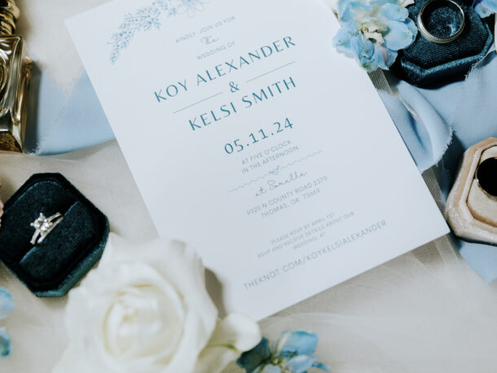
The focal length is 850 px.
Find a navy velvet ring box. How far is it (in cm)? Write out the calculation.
Position in the image: (55, 241)
Endpoints: (49, 295), (51, 172)
Span in the image = √((51 − 49)² + (295 − 172)²) = 123 px
True span ≈ 6.1 cm
Distance from the camera = focal length × true span ÷ span in the image = 850 × 6.1 ÷ 123 = 42.2 cm
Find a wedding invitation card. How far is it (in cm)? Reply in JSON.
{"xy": [253, 128], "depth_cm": 44.6}
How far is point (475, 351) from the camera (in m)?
0.435
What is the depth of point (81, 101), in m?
0.455
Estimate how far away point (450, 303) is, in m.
0.442
